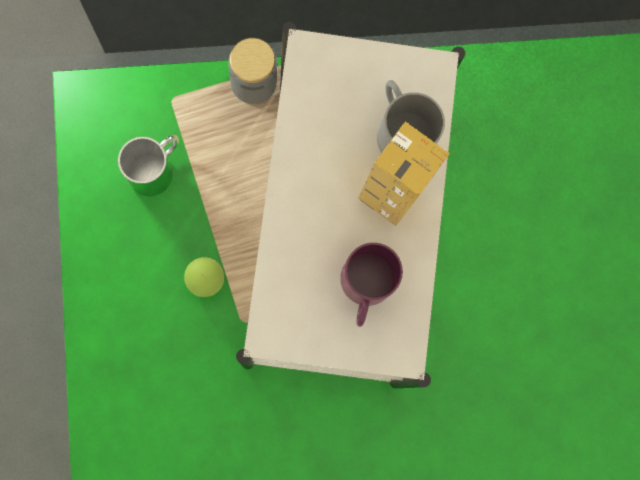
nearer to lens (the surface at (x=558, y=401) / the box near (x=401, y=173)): box near (x=401, y=173)
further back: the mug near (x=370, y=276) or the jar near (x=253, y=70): jar
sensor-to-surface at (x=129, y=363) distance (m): 1.64
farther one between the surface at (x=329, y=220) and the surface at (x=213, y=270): surface at (x=213, y=270)
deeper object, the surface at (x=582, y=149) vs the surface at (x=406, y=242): surface at (x=582, y=149)
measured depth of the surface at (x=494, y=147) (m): 1.74
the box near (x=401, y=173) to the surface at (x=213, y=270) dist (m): 0.54
